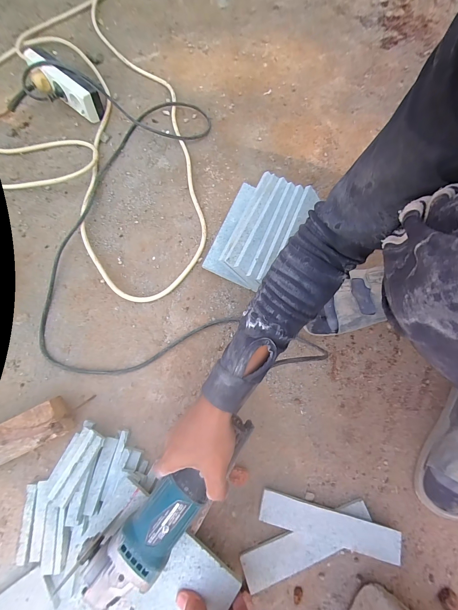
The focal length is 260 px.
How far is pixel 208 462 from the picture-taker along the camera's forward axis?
0.284m

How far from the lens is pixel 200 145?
59.2 centimetres

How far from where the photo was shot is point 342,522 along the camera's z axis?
38.3 cm

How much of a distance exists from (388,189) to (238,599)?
491 millimetres

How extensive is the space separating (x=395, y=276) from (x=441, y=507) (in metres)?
0.447

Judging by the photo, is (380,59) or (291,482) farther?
(380,59)

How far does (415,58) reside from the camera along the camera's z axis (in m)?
0.668

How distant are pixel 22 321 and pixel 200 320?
0.323 meters

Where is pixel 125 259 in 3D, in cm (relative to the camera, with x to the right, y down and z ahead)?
(-20.2, -8.9, 51.3)

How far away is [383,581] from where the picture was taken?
38.2 centimetres

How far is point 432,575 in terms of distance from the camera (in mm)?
389

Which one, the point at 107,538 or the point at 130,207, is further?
the point at 130,207

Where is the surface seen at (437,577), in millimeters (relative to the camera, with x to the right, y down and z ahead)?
(306, 400, 388)

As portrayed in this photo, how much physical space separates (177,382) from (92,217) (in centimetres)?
37.2

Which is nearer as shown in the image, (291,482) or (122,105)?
(291,482)

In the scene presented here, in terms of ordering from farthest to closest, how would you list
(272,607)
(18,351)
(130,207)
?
(130,207), (18,351), (272,607)

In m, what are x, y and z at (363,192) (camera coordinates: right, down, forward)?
(0.108, -0.091, 0.213)

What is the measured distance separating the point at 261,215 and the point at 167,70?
49.7 cm

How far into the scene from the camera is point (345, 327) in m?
0.442

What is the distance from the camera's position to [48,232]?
1.729ft

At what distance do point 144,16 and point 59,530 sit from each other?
114.2 centimetres

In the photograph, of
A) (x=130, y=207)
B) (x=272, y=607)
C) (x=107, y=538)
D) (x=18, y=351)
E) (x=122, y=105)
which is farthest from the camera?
(x=122, y=105)

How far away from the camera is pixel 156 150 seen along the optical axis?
585mm
